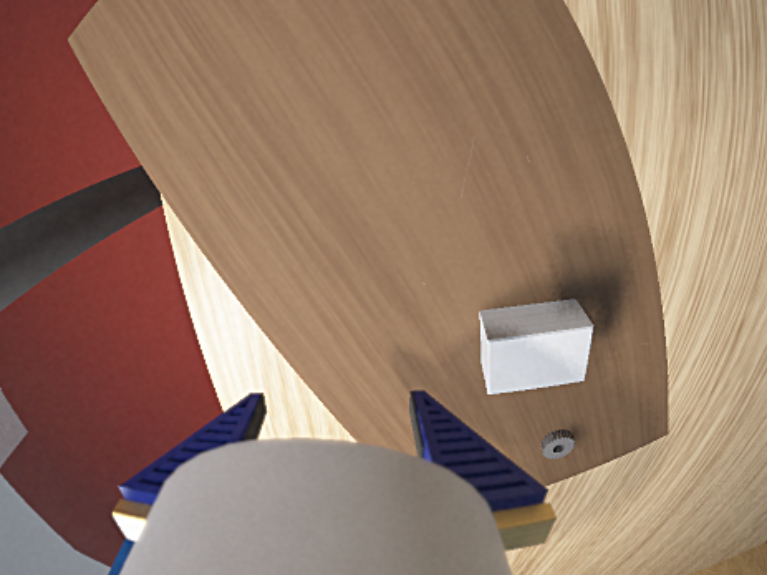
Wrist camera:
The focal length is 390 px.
Determine if point <297, 272> is positioned left of the end effector.
a: No
b: Yes
b
How far is the block from where the fingertips are?
a: 12.1cm
b: 5.6cm
c: 2.5cm
a
With respect to the gripper, is the gear located on the left or on the right?
a: right
b: left
a
What's the sideways correction so the jaws line up with point <512, 227>?
a: left 9.1cm
b: right 9.1cm
b
From the fingertips, how far forward (along the gripper axis) is point <512, 227>?
a: 3.9cm
b: 5.9cm
c: 8.9cm
d: 2.6cm
c
left or right of the gripper, point <466, 178>?
a: left
b: right
b
